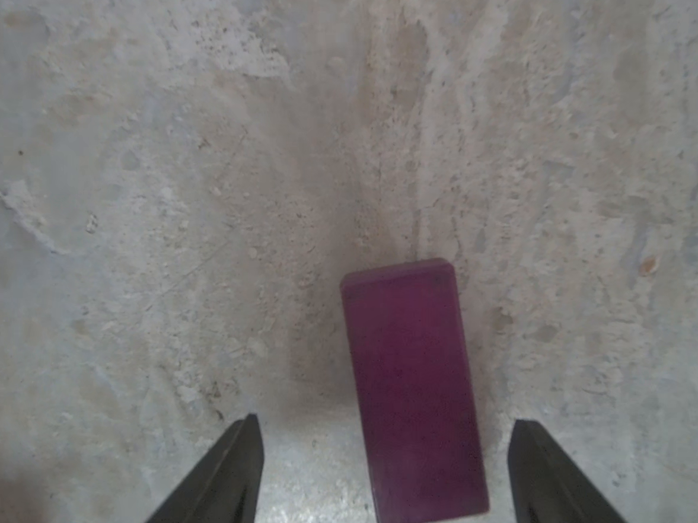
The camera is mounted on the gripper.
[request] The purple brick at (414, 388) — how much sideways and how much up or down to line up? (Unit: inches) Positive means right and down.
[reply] [0.2, -0.3]
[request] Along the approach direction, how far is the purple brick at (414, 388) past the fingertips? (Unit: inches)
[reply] 0.2
